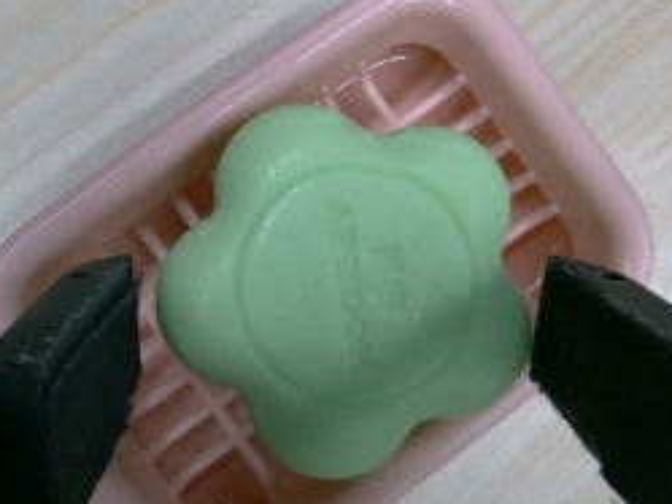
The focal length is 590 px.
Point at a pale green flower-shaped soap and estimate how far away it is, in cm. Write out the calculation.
Location: (344, 303)
Endpoints: (228, 151), (484, 406)
Span in pixels = √((484 - 228)² + (406 - 151)²) = 361 px
Actual span ≈ 6.2 cm
Depth = focal length × actual span / span in pixels = 590 × 6.2 / 361 = 10.1 cm
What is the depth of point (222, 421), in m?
0.13
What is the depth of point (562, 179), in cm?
12.3
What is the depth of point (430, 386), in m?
0.10
